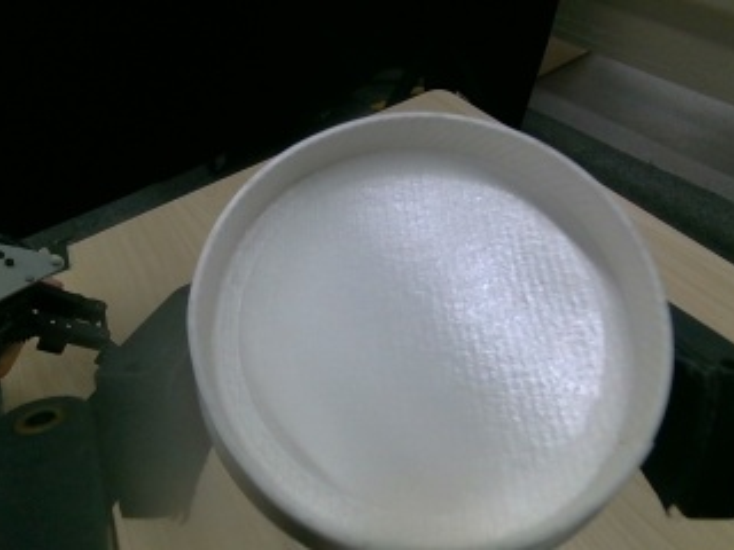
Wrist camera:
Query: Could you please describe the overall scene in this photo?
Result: A round white container with a raised rim fills much of the view, above a light wood-coloured table. Dark gripper parts are visible on the left and right, and some mechanical-looking parts sit at the left edge. The background is mostly dark, with a paler area at the upper right.
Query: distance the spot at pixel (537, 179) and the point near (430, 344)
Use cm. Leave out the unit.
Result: 3.3
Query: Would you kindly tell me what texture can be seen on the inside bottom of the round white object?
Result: A fine, bumpy, woven-looking texture
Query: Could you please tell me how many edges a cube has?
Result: A cube has twelve edges.
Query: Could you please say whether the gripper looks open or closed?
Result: The gripper looks open, with its two fingers spread apart.
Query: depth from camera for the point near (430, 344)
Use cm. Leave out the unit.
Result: 7.4
